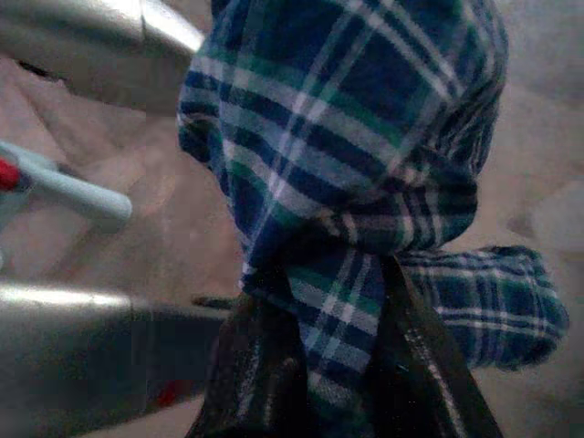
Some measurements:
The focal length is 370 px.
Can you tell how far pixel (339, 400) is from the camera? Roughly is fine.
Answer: 6 centimetres
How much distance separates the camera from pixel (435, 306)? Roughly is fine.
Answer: 10 centimetres
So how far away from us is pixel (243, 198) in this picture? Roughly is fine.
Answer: 7 centimetres
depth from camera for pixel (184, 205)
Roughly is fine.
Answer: 81 centimetres
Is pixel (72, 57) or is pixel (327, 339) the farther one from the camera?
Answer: pixel (72, 57)
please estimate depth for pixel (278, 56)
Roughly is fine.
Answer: 6 centimetres
